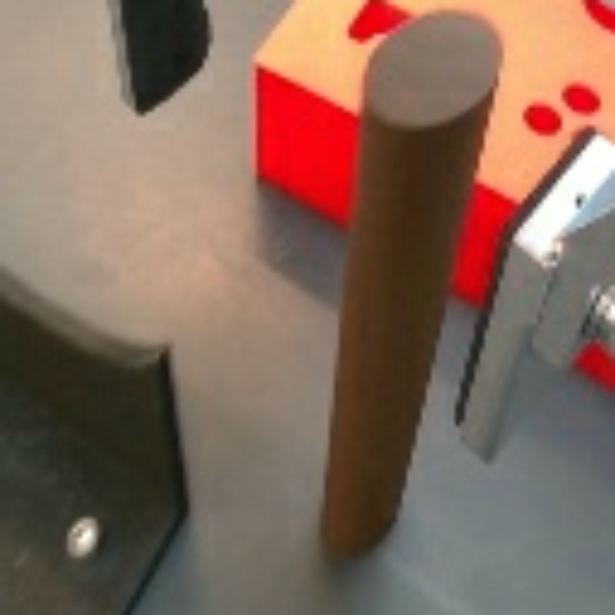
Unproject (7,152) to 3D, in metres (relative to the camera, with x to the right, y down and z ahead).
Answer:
(-0.142, -0.055, 0.355)

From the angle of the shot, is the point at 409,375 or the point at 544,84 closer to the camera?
the point at 409,375

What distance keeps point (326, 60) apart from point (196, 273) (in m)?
0.09

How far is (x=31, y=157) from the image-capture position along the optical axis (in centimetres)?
35.4

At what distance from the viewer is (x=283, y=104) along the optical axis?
32.0cm

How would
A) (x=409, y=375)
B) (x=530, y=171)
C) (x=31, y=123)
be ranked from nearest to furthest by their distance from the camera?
(x=409, y=375) → (x=530, y=171) → (x=31, y=123)

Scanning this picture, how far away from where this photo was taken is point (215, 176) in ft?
1.16

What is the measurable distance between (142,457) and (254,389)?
57 mm

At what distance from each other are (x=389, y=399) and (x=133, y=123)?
212 millimetres

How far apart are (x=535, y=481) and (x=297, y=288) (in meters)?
0.11

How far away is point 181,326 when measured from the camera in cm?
31.1

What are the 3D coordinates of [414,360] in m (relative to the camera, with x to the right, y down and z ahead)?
(0.028, 0.011, 0.198)

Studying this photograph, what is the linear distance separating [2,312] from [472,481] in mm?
175

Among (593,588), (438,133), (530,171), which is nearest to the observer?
(438,133)

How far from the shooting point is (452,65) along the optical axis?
159 mm

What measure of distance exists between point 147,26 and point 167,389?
85 mm

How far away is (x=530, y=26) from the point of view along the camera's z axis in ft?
1.09

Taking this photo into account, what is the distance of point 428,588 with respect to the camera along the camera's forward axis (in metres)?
0.26

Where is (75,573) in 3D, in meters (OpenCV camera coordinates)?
(-0.079, 0.068, 0.251)

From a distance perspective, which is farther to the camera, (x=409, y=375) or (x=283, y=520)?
(x=283, y=520)

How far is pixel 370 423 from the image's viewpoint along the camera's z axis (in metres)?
0.21

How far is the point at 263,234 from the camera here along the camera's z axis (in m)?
0.34

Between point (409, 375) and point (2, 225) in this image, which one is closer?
point (409, 375)
